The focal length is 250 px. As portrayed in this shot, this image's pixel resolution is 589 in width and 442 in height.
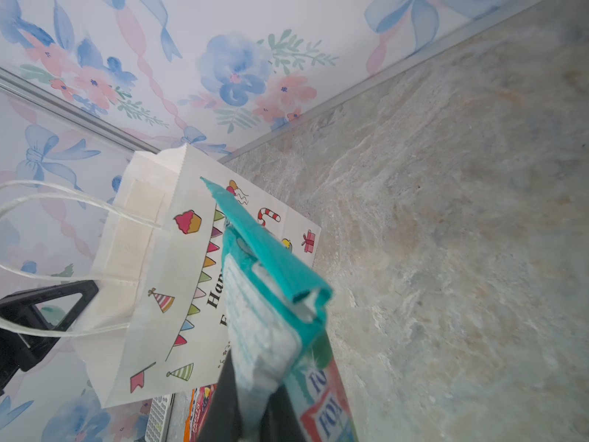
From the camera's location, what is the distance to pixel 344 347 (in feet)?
1.137

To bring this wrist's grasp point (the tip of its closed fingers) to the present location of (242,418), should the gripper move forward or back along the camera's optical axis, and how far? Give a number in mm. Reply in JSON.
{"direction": "back", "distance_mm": 33}

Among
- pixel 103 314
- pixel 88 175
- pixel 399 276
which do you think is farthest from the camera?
pixel 88 175

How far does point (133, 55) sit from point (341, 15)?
37.7cm

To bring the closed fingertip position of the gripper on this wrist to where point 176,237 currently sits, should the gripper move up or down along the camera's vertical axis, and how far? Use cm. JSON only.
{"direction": "up", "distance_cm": 3.8}

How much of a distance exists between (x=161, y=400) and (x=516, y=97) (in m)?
0.795

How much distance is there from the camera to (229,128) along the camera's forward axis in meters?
0.608

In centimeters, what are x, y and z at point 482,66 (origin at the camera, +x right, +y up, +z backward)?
(22.8, 17.9, -34.8)

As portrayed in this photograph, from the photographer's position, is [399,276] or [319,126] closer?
[399,276]

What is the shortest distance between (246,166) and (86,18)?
1.268 ft

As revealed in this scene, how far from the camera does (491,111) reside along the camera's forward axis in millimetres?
327

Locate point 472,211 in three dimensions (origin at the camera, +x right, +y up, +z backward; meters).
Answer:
(0.192, 0.010, -0.309)

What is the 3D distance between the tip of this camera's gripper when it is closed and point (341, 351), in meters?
0.287

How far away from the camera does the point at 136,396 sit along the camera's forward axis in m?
0.186

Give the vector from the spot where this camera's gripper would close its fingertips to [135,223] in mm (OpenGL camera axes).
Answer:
(-175, 49, -174)

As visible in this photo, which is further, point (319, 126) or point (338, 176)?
point (319, 126)

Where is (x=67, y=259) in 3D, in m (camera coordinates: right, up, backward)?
(-0.544, -0.085, -0.513)

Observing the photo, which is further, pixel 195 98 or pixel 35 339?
pixel 195 98

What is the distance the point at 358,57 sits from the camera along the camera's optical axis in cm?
44.1

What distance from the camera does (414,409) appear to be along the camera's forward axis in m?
0.286

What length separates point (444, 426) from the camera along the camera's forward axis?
0.270 meters

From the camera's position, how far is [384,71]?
0.448 meters

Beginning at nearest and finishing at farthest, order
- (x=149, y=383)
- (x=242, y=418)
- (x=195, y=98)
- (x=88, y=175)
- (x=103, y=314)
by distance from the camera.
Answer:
(x=242, y=418)
(x=149, y=383)
(x=103, y=314)
(x=195, y=98)
(x=88, y=175)

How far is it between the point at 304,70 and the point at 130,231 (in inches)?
15.49

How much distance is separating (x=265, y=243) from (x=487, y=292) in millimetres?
288

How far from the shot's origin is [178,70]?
18.12 inches

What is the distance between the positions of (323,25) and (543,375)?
1.511 ft
